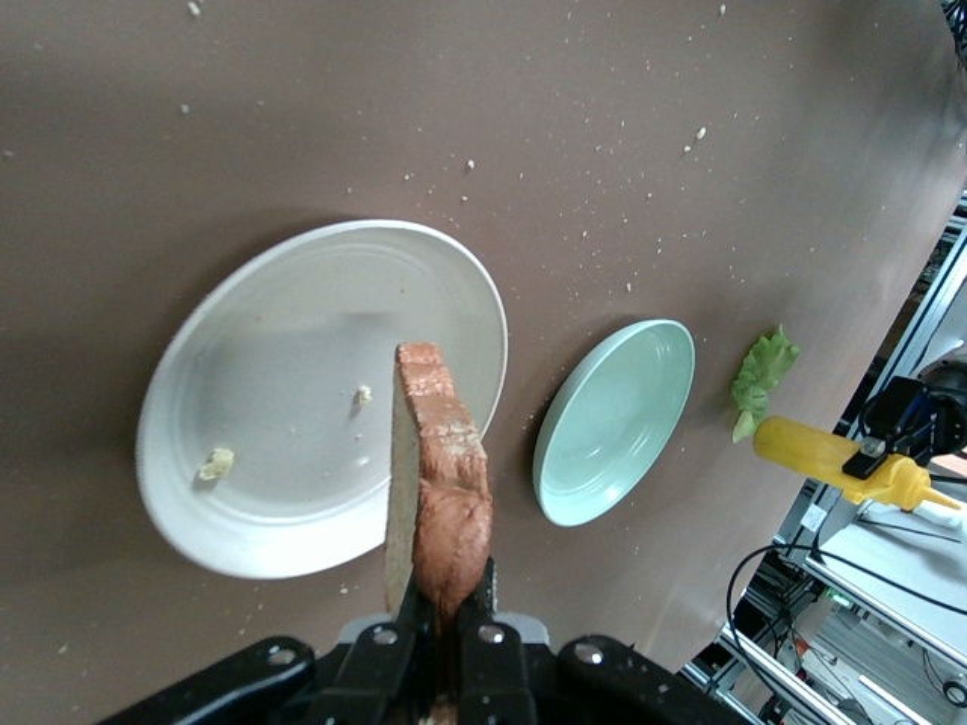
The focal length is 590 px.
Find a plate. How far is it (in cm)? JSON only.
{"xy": [269, 370], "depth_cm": 27.4}
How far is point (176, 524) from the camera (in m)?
0.264
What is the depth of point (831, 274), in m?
0.825
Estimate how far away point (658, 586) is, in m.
0.931
